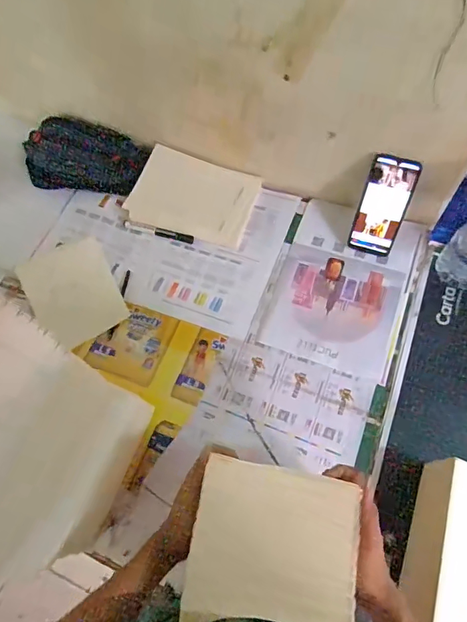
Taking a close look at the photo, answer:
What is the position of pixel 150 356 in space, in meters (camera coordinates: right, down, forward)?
(-0.148, 0.080, 0.769)

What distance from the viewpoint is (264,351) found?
0.76 metres

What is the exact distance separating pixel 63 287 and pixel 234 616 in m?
0.63

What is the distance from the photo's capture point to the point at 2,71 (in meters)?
1.25

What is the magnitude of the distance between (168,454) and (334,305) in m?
0.39

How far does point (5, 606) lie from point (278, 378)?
46.5cm

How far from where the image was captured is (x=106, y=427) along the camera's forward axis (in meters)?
0.53

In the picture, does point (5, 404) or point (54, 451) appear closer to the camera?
point (5, 404)

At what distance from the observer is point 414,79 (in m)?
0.61

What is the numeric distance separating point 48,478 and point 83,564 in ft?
0.70

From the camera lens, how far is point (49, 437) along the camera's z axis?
43.5 centimetres

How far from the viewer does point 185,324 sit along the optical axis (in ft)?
2.62

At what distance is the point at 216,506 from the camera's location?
44.3 centimetres

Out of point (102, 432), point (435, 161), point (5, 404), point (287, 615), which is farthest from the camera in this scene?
point (435, 161)

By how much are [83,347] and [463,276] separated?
708 millimetres

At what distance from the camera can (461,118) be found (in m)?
0.63

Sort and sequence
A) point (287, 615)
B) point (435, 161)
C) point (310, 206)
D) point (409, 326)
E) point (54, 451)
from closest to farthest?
point (287, 615) < point (54, 451) < point (435, 161) < point (409, 326) < point (310, 206)

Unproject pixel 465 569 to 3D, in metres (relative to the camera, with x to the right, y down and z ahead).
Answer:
(0.294, 0.328, 0.551)

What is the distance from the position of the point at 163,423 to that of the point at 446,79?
65.4 centimetres

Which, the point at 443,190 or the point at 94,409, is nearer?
the point at 94,409

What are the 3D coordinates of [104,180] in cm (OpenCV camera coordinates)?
(-29.9, -30.1, 100.4)

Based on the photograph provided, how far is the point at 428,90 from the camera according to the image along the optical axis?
0.62 meters

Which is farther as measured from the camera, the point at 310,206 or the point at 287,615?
the point at 310,206
